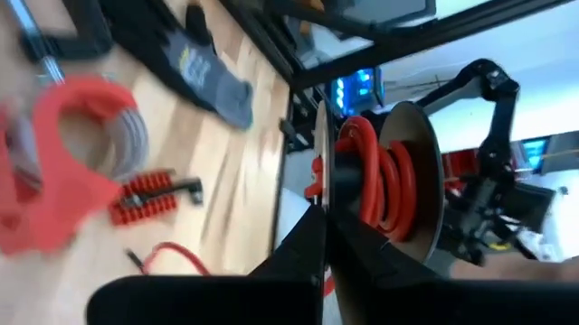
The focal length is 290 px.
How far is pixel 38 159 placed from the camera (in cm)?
18.4

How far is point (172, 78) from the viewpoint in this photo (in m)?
0.34

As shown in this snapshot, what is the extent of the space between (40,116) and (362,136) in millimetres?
205

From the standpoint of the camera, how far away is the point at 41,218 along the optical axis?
0.18m

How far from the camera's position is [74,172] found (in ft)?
0.65

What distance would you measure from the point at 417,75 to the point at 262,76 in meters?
3.48

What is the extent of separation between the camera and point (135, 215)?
10.98 inches

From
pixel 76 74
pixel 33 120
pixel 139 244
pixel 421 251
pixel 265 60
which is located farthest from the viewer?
pixel 265 60

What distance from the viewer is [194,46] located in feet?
1.23

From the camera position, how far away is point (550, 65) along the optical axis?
2.83 meters

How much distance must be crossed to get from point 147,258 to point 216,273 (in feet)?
0.33

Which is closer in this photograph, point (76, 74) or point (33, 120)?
point (33, 120)

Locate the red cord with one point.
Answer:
[375, 181]

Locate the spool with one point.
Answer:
(322,154)

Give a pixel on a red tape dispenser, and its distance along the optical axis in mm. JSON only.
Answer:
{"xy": [86, 143], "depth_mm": 263}

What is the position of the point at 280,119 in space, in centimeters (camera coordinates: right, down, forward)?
(-2.2, -9.0, 57.5)

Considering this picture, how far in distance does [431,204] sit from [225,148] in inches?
13.64

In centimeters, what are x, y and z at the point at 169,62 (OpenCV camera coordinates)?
(-14.2, -11.9, 33.7)

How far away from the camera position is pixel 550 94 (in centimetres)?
288.7

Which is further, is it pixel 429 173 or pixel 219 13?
pixel 219 13
